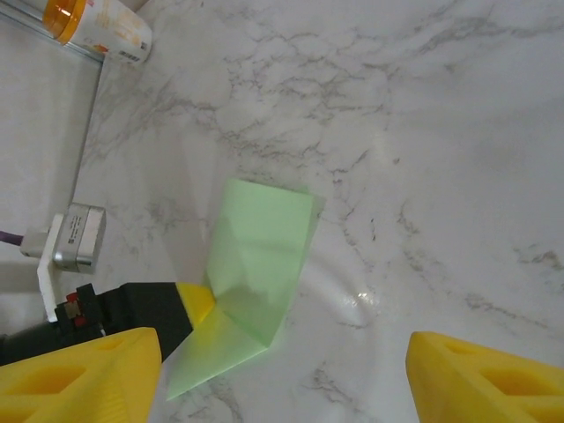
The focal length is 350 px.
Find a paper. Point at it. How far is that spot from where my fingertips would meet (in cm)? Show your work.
Where the fingertips would meet: pixel (284, 348), depth ≈ 9.3 cm
Paper: pixel (265, 226), depth ≈ 25.4 cm
Forward = object depth - fingertip depth = 25.4 - 9.3 = 16.1 cm
Right of the fingertips ≈ -1.2 cm
Down from the fingertips ≈ -2.7 cm
Distance = √(forward² + right² + down²) = √(16.1² + (-1.2)² + (-2.7)²) = 16.4 cm
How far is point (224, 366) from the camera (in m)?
0.255
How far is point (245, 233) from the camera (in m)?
0.268
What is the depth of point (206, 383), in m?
0.266
